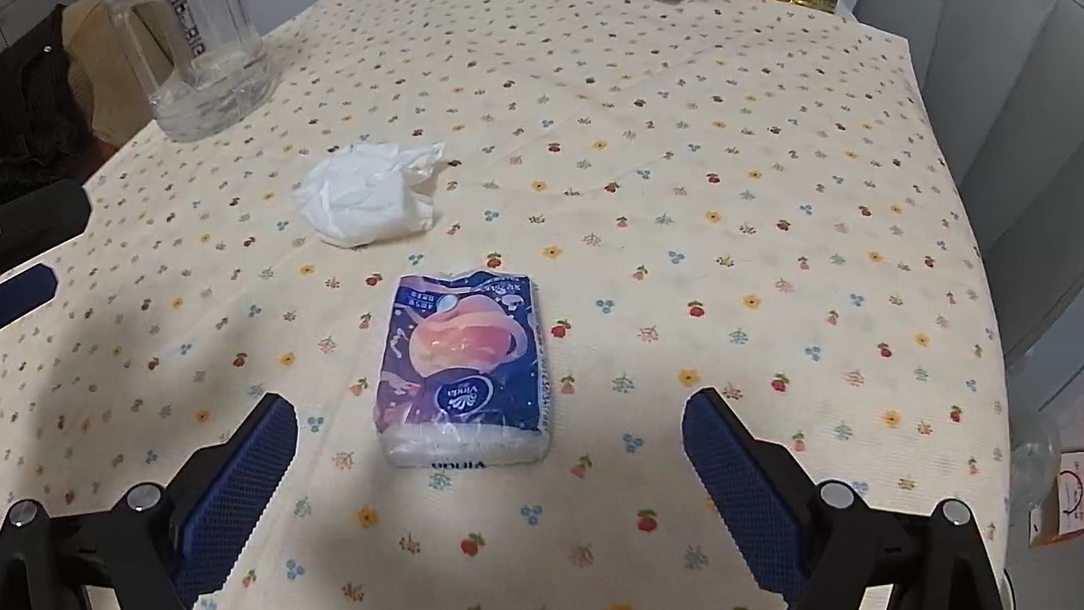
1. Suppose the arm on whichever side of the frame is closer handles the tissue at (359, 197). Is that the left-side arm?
Yes
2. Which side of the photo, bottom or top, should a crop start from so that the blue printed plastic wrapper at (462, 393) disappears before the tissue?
Bottom
